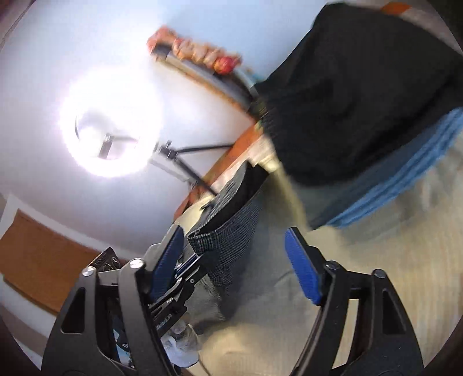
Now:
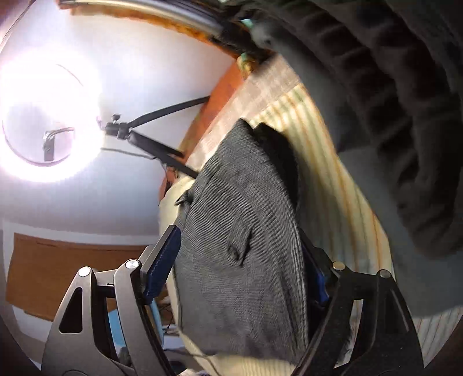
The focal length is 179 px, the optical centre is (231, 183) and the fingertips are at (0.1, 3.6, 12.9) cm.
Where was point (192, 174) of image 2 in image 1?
[214, 194]
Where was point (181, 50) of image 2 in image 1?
[221, 110]
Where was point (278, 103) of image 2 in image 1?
[271, 155]
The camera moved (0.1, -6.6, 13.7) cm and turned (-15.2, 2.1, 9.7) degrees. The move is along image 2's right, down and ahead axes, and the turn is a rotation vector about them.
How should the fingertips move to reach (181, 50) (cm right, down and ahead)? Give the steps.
In image 1: (221, 110)
Lens distortion: too large to triangulate
Estimated depth ≈ 21.2 cm
Right of the camera ≈ -7.9 cm
Down from the camera ≈ -20.8 cm
From the fingertips = (right, down, depth) - fingertips = (-7.9, -20.8, 21.2) - (0.1, 3.6, 12.9) = (-8.0, -24.4, 8.3) cm
Between the fingers? no
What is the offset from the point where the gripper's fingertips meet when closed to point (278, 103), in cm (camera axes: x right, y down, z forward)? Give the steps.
In image 1: (271, 155)
Lens distortion: too large to triangulate
Estimated depth ≈ 16.3 cm
Right of the camera ≈ 4.7 cm
Down from the camera ≈ -8.0 cm
From the fingertips = (right, down, depth) - fingertips = (4.7, -8.0, 16.3) - (0.1, 3.6, 12.9) = (4.6, -11.6, 3.4) cm
Between the fingers? no
